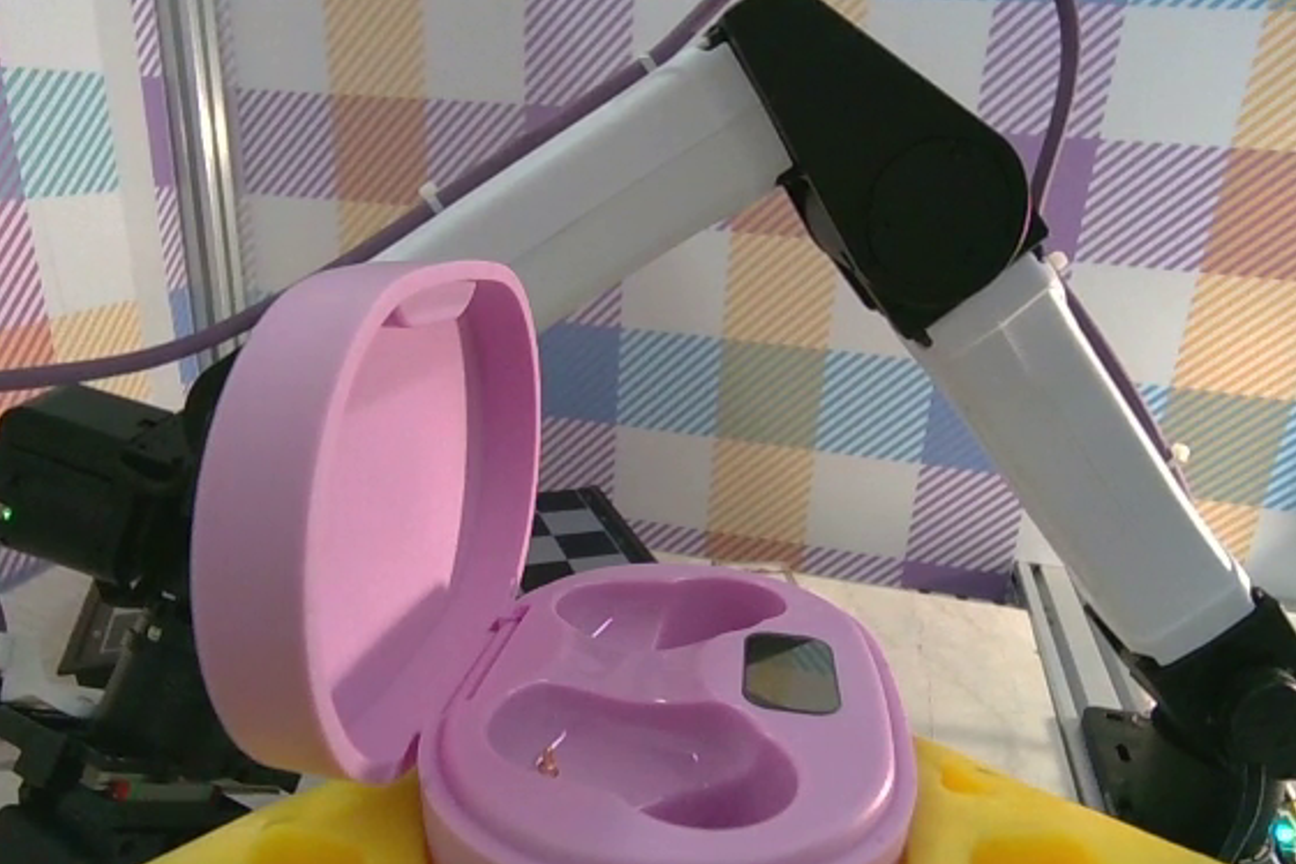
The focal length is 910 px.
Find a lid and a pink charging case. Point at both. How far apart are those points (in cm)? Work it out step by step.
Lid: at (370, 449), depth ≈ 7.8 cm
Pink charging case: at (664, 754), depth ≈ 7.1 cm
Offset across the image ≈ 3.5 cm
Depth offset = 7.8 - 7.1 = 0.7 cm
Straight-line distance = sqrt(offset across the image^2 + depth offset^2) = sqrt(3.5^2 + 0.7^2) = 3.6 cm
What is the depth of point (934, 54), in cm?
65.8
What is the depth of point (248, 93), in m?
0.78
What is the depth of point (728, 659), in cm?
8.3
